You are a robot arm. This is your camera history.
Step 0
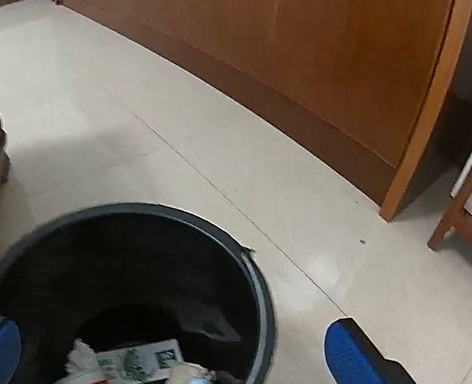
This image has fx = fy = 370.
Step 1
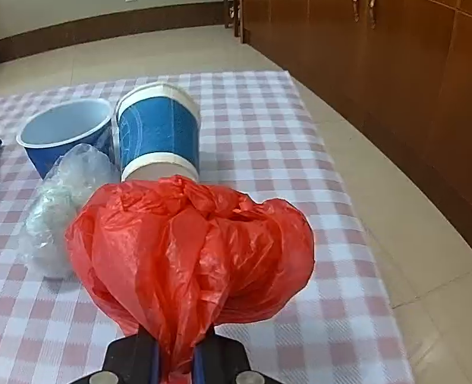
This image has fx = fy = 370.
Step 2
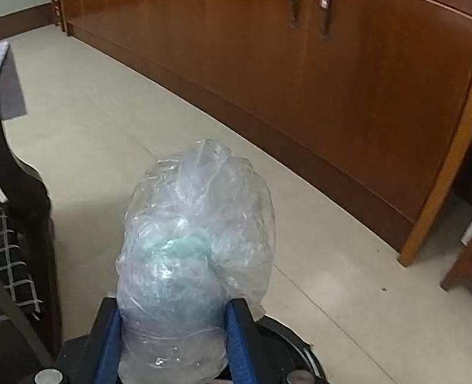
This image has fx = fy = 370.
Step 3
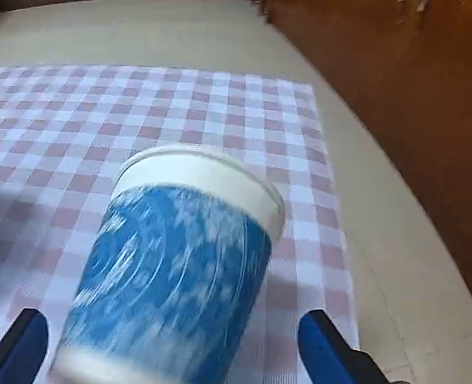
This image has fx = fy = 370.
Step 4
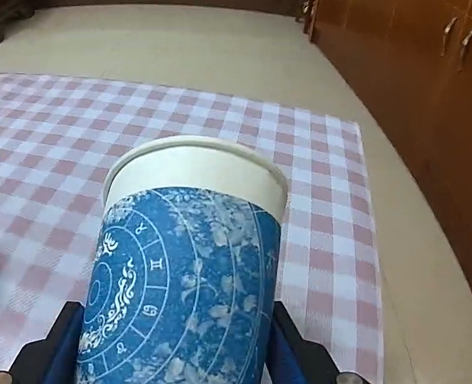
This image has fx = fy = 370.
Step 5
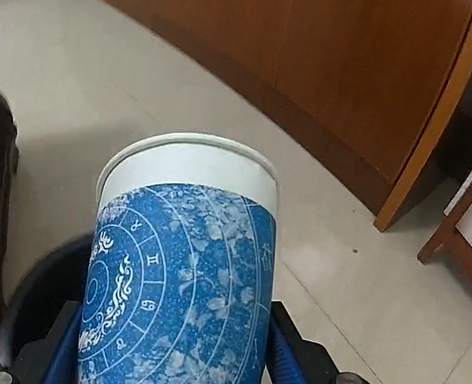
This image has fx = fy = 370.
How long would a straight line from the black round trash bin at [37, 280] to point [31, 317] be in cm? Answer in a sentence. Measured in 3D, the distance from the black round trash bin at [37, 280] to point [31, 317] is 4.0 centimetres.
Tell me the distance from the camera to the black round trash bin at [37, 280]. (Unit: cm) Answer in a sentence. The black round trash bin at [37, 280] lies at roughly 30.7 centimetres from the camera.
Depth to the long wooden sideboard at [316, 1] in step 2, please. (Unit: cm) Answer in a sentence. In camera coordinates, the long wooden sideboard at [316, 1] in step 2 has a depth of 71.0 centimetres.
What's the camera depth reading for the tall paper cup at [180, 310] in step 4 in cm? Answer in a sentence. The tall paper cup at [180, 310] in step 4 sits 8.2 centimetres from the camera.
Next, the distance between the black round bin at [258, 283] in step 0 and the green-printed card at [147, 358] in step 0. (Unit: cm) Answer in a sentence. The straight-line distance between the black round bin at [258, 283] in step 0 and the green-printed card at [147, 358] in step 0 is 22.8 centimetres.
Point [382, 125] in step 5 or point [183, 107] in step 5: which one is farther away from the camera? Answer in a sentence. Ranking point [382, 125] in step 5 and point [183, 107] in step 5 by depth, the farther comes out as point [183, 107] in step 5.
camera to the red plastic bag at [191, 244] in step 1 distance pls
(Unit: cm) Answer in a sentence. The camera is separated from the red plastic bag at [191, 244] in step 1 by 10.1 centimetres.
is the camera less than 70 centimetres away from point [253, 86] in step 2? no
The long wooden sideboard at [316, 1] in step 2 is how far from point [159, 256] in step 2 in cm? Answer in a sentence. In the real scene, point [159, 256] in step 2 and the long wooden sideboard at [316, 1] in step 2 are separated by 77.1 centimetres, point to point.
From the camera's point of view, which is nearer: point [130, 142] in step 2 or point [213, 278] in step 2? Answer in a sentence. For point [130, 142] in step 2 versus point [213, 278] in step 2, closer to the camera is point [213, 278] in step 2.
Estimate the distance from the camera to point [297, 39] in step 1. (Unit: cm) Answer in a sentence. Along the camera's viewing axis, point [297, 39] in step 1 is 155.1 centimetres out.
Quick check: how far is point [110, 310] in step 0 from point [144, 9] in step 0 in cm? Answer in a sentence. Between point [110, 310] in step 0 and point [144, 9] in step 0, the distance is 113.9 centimetres.
